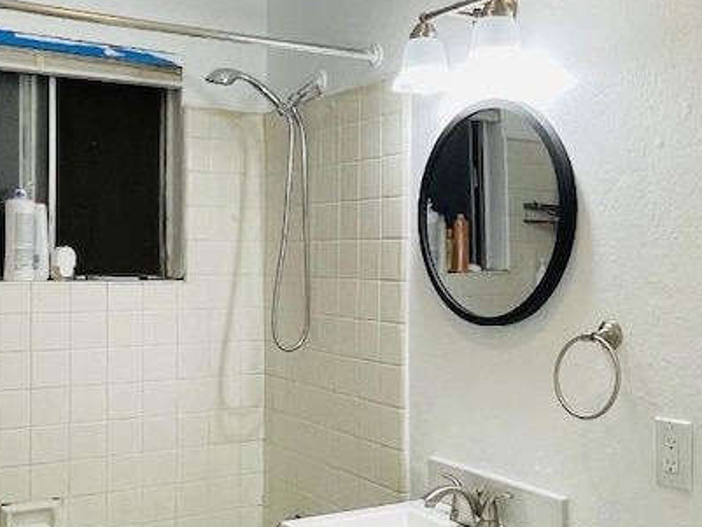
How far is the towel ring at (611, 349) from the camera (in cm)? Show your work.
Edges: (598, 324), (598, 421)
Real size ~ 19.5 cm
Size in the image = 421 - 324 = 97 px
Focal length ~ 940 px
Distance = focal length * real size / size in the image = 940 * 19.5 / 97 = 189.0 cm
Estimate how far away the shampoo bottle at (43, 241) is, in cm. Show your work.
Edges: (42, 203), (42, 281)
Real size ~ 23.9 cm
Size in the image = 281 - 203 = 78 px
Distance = focal length * real size / size in the image = 940 * 23.9 / 78 = 288.0 cm
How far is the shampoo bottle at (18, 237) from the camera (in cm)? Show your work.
Edges: (19, 193), (18, 281)
Real size ~ 26.5 cm
Size in the image = sqrt((19 - 18)**2 + (281 - 193)**2) = 88 px
Distance = focal length * real size / size in the image = 940 * 26.5 / 88 = 283.1 cm
